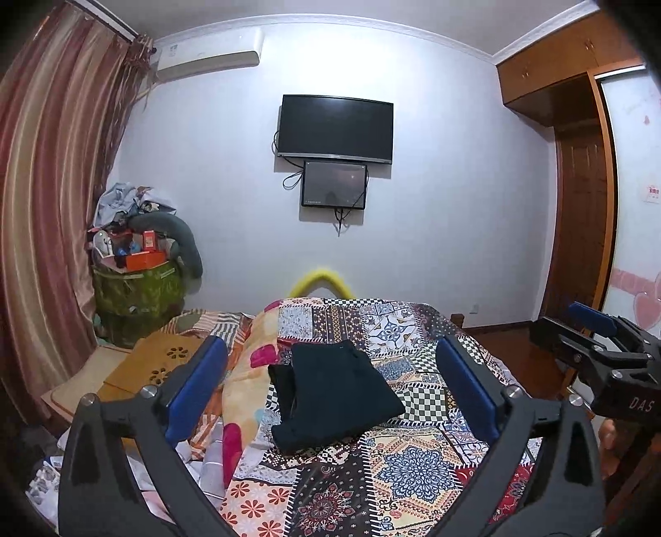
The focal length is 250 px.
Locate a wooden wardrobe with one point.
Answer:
(578, 185)

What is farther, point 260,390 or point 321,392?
point 260,390

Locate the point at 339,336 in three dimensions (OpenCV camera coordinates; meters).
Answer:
(0.030, 0.241, 0.857)

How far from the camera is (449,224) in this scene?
66.85 inches

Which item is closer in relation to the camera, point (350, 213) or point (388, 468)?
point (388, 468)

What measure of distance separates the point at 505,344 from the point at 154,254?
8.761 feet

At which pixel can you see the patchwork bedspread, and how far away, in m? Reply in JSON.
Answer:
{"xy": [413, 467], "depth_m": 0.297}

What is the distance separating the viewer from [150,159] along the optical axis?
142.3 centimetres

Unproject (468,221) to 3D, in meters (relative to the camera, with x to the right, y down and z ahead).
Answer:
(1.044, -0.344, 1.702)

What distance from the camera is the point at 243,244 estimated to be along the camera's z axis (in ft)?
5.35

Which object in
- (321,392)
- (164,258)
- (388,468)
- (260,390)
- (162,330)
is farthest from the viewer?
(164,258)

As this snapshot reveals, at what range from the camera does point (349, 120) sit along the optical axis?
4.661 ft

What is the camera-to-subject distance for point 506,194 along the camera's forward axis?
1673 millimetres

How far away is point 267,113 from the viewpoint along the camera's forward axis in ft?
4.72

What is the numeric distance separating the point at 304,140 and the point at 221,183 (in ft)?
2.04

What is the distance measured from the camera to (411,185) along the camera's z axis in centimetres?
161.5

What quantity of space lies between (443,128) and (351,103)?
70.3 centimetres

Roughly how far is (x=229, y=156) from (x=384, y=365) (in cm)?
154.4

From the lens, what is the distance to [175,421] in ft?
0.20
